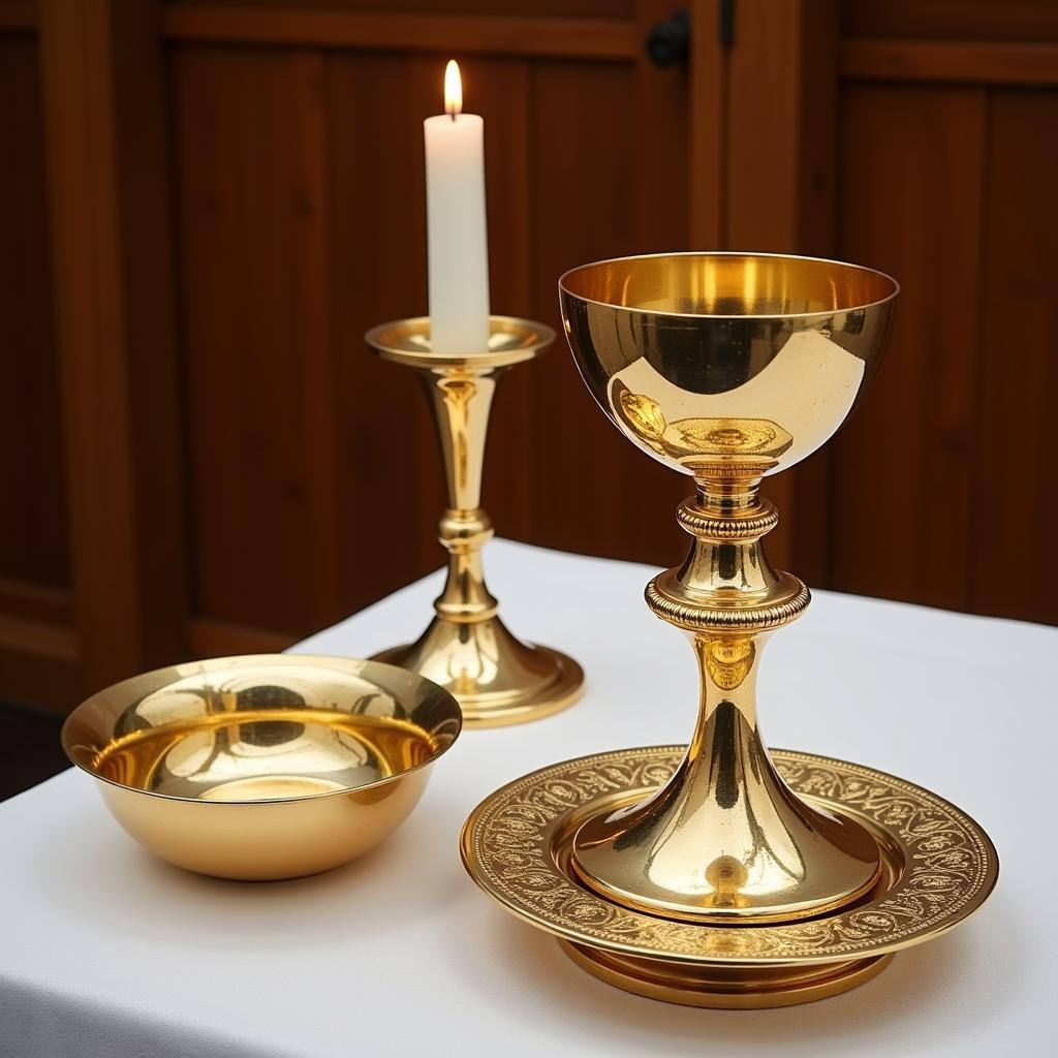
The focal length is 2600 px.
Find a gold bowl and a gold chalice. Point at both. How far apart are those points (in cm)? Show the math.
Gold bowl: pixel (261, 758), depth ≈ 90.1 cm
Gold chalice: pixel (722, 803), depth ≈ 82.1 cm
Difference in the image plane ≈ 15.4 cm
Depth difference = 90.1 - 82.1 = 8.0 cm
Total distance = √(difference in the image plane² + depth difference²) = √(15.4² + 8.0²) = 17.4 cm
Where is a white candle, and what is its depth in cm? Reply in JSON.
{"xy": [457, 224], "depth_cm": 99.4}
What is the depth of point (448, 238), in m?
0.995
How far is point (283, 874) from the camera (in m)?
0.840
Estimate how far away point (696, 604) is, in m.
0.808
